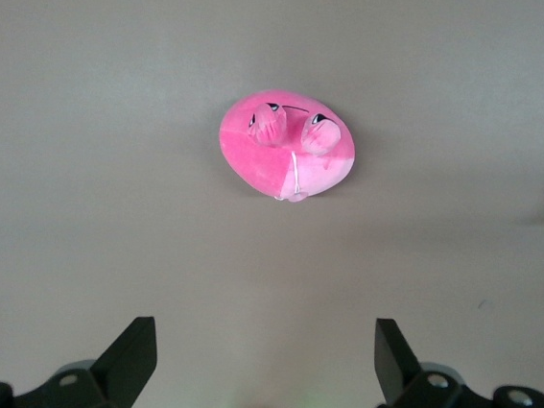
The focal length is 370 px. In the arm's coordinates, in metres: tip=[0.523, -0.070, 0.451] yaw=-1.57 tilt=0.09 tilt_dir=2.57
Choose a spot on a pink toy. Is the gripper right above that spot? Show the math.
Pink toy: pixel (284, 142)
Going straight down, the gripper lands at: (295, 194)
Error right in the image ≈ -0.009 m
Error up in the image ≈ 0.084 m
Image right, in the arm's axes = (cos(yaw), sin(yaw)) = (cos(-1.57), sin(-1.57)) = (0.001, -1.000)
Image up, in the arm's axes = (-sin(yaw), cos(yaw)) = (1.000, 0.001)
Move = error right × image right + error up × image up = -0.009 × (0.001, -1.000) + 0.084 × (1.000, 0.001) = (0.084, 0.009) m
New position = tip + move = (0.523, -0.070) + (0.084, 0.009) = (0.607, -0.061) m
Distance to move = √(0.084² + 0.009²) = 0.084 m
Lined up (within 0.02 m)? 0.084 ≥ 0.02, so no
